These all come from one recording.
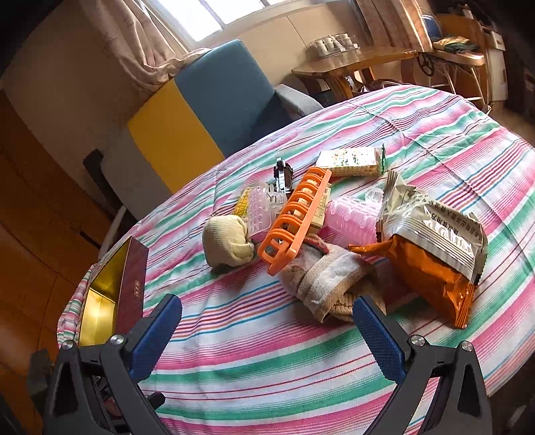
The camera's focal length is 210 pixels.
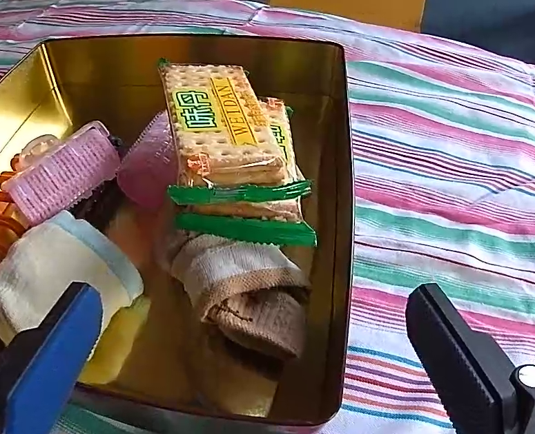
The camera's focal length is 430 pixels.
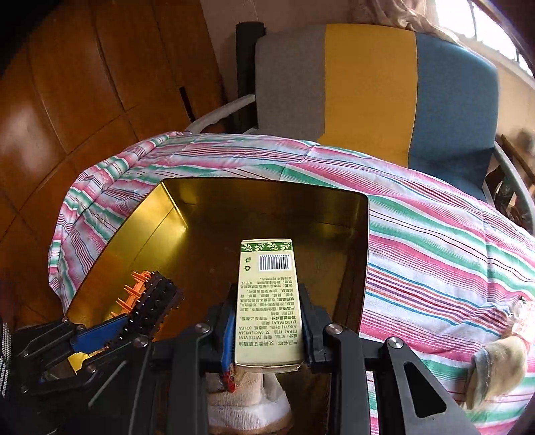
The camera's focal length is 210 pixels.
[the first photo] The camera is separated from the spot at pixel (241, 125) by 85.9 cm.
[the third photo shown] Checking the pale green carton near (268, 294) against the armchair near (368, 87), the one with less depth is the pale green carton.
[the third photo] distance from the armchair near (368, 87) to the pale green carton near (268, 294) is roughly 83.6 cm
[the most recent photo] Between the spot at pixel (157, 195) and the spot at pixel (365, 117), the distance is 77.8 cm.
